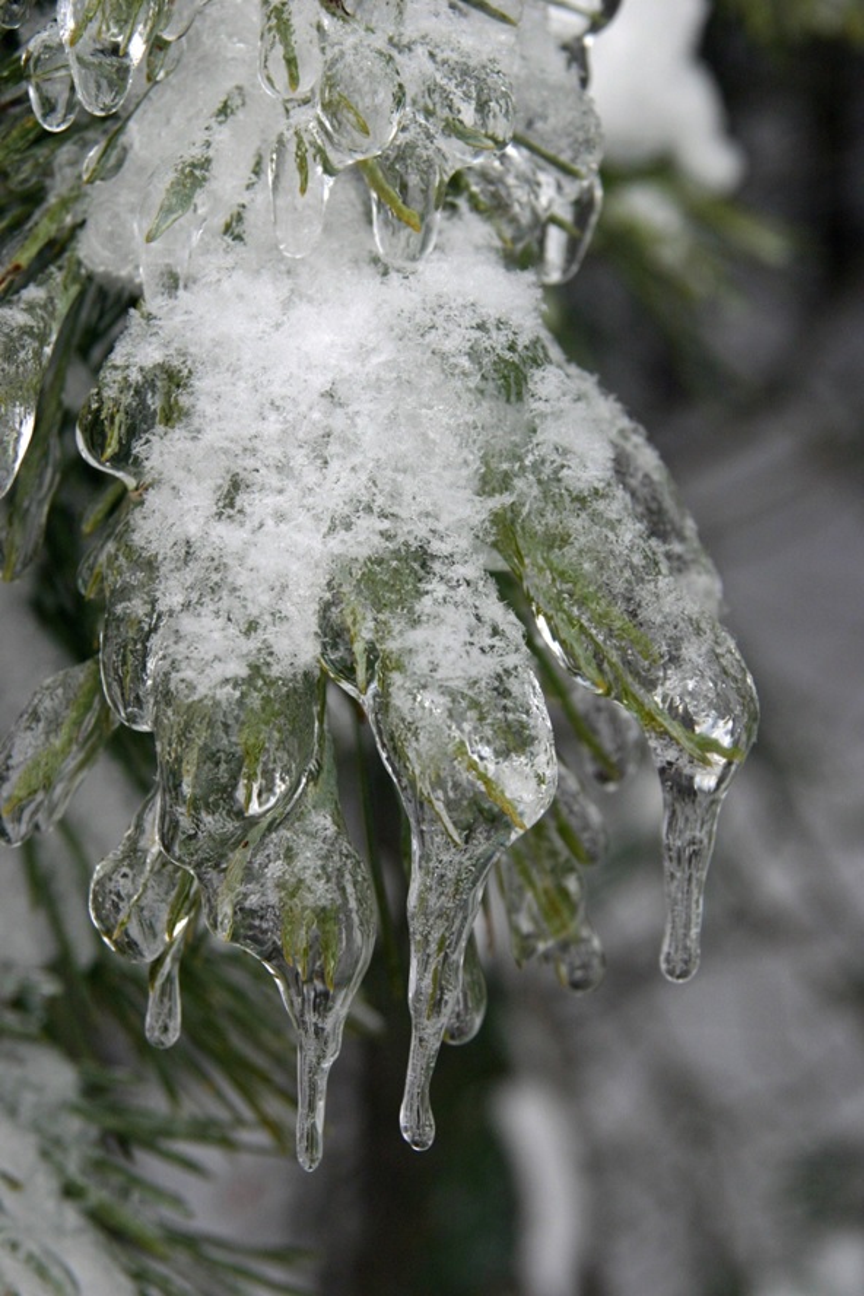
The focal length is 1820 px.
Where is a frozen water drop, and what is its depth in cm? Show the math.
Position in the image: (685, 867)
Edge pixels: (680, 980), (691, 775)
Size in pixels = √((691 − 680)² + (980 − 775)²) = 205 px
True size ≈ 2.5 cm
Depth = focal length × true size ÷ size in pixels = 1820 × 2.5 ÷ 205 = 22.2 cm
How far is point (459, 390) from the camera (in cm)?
22.4
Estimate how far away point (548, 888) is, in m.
0.258
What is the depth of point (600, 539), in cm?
21.7
